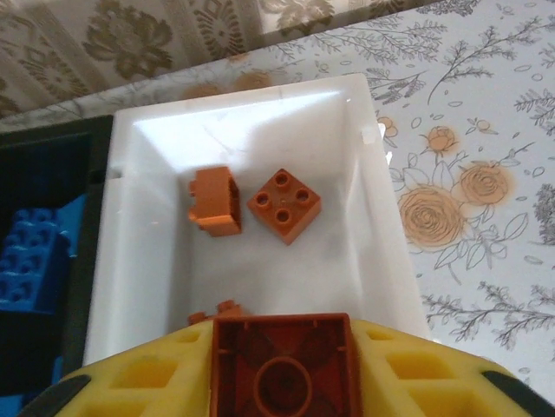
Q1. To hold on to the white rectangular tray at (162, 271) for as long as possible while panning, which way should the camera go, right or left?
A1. left

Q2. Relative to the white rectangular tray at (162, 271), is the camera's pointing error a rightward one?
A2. yes

